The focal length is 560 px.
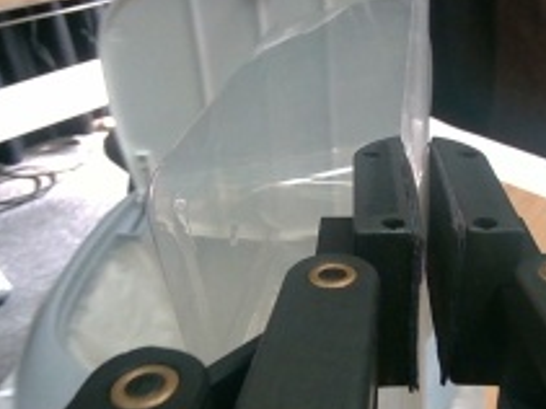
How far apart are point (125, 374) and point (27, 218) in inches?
77.03

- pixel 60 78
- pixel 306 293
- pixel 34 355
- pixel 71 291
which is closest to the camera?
pixel 306 293

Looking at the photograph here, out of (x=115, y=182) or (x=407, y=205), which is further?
(x=115, y=182)

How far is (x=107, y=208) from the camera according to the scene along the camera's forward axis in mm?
1886

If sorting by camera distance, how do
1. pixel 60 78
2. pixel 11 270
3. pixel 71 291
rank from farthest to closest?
pixel 60 78
pixel 11 270
pixel 71 291

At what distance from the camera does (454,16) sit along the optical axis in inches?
61.34

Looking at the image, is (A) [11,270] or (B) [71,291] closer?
(B) [71,291]

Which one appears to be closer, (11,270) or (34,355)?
(34,355)

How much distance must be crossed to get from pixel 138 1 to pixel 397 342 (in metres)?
0.243

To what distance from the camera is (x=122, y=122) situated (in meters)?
0.313

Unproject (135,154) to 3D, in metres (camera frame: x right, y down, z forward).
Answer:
(-0.073, -0.028, 0.321)

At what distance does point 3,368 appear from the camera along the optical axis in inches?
54.62

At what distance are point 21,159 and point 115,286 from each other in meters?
1.983

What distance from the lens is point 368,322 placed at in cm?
6.4

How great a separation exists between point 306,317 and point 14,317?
1.612 metres

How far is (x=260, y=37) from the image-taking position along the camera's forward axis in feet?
0.920

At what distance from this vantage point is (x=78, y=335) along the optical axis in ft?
0.919

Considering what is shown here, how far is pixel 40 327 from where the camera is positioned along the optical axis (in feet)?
0.840

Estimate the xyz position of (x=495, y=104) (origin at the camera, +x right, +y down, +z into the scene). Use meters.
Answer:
(0.662, -0.296, 1.582)

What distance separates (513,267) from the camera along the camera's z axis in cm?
7.4

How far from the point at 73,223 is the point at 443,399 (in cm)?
175.6

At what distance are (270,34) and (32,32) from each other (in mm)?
1869

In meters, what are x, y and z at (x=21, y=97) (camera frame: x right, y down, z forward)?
(-0.744, -0.328, 1.810)
